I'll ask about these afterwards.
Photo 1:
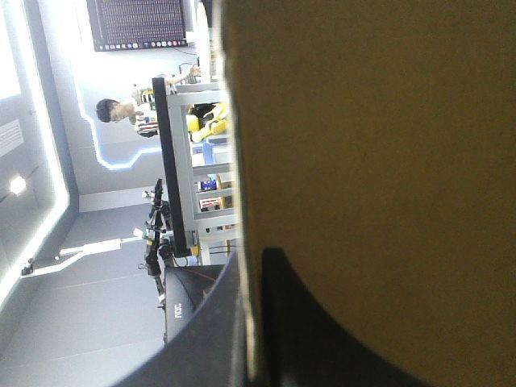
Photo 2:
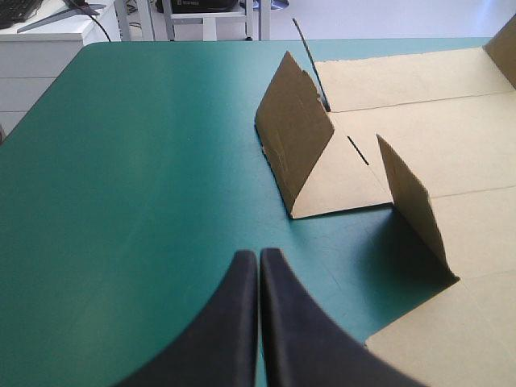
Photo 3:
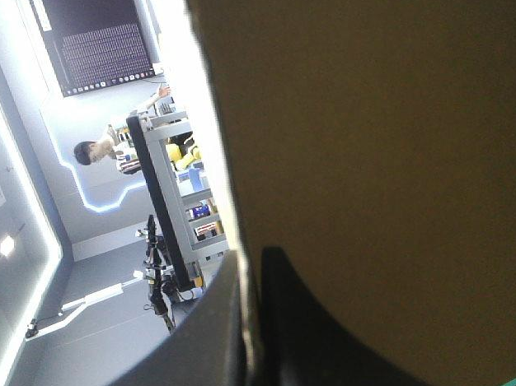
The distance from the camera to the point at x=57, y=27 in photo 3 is 5.8 m.
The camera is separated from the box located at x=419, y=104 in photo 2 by 0.5 m.
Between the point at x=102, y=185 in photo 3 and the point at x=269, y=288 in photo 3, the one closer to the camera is the point at x=269, y=288 in photo 3.
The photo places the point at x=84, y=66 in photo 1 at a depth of 6.1 m.
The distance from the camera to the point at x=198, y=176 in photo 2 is 0.4 m.
